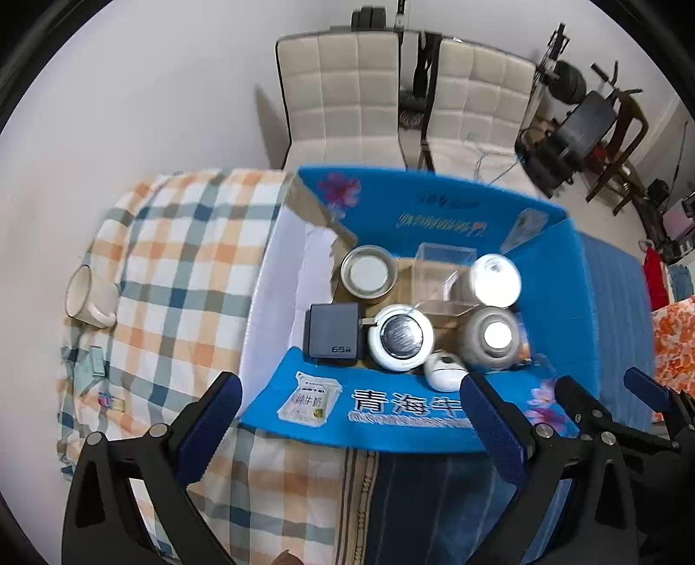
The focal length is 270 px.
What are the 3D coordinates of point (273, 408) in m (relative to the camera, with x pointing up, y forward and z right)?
(-0.095, 0.204, -0.064)

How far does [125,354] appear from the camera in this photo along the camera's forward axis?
302mm

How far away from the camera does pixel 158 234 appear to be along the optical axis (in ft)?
1.175

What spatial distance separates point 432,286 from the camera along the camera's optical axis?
1.066ft

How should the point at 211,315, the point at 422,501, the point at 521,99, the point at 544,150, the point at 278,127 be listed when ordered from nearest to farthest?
the point at 422,501, the point at 211,315, the point at 521,99, the point at 278,127, the point at 544,150

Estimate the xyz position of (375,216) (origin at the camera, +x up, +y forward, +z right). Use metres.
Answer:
(0.091, 0.298, 0.030)

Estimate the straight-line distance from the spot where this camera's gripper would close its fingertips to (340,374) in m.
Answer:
0.153

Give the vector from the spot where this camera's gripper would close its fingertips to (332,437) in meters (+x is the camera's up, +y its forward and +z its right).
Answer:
(-0.072, 0.049, -0.013)

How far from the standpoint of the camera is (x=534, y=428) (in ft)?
0.210

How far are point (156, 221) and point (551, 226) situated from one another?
0.603 m

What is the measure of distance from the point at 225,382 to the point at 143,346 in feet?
1.118

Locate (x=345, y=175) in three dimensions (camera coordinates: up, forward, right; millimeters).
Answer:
(125, 259, -5)

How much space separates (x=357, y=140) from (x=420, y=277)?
762 millimetres

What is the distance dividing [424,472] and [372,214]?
30.9 cm

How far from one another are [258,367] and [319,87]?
0.898 meters

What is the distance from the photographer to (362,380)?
26.6cm

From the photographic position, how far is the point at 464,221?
0.283 meters

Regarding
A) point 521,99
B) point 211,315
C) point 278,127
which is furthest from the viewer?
point 278,127

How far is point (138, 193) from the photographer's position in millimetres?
391

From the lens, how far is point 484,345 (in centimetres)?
24.2

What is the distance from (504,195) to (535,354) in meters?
0.186

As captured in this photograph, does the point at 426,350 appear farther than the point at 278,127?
No

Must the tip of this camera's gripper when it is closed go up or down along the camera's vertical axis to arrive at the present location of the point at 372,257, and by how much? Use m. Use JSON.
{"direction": "up", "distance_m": 0.079}

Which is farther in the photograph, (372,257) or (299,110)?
(299,110)

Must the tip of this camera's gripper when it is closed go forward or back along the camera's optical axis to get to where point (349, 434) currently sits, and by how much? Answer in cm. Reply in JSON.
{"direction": "forward", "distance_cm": 5.3}

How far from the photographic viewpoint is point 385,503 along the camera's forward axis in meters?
0.240

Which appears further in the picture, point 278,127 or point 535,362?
point 278,127
